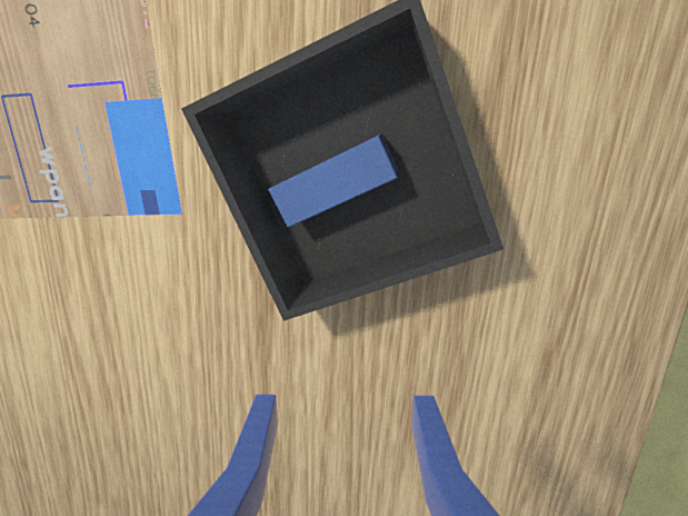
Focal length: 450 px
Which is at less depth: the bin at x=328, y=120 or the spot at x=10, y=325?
the bin at x=328, y=120

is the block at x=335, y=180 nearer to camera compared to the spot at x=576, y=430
yes

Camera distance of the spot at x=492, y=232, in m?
0.284 meters

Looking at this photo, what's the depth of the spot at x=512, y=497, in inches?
16.4 inches

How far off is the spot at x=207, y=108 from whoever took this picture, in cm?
29.0 centimeters

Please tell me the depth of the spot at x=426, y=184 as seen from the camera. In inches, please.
13.2 inches

